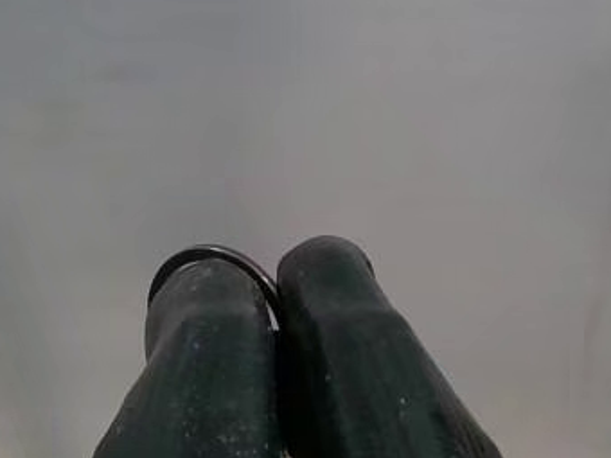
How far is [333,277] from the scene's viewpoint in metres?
0.086

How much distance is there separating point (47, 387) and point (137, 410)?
0.847m

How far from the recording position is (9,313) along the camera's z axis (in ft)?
2.586

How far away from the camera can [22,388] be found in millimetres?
838

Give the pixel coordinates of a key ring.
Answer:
[166,268]

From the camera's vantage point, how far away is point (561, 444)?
0.886 m

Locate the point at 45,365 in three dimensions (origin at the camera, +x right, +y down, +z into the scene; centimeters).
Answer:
(-31.2, 16.3, 82.1)

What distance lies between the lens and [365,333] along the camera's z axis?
7.2 centimetres

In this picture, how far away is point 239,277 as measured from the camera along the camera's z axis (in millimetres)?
90

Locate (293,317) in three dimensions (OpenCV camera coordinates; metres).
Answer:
(-0.002, 0.010, 0.082)

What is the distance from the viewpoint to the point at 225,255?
9.8cm

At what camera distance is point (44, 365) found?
82.1 cm
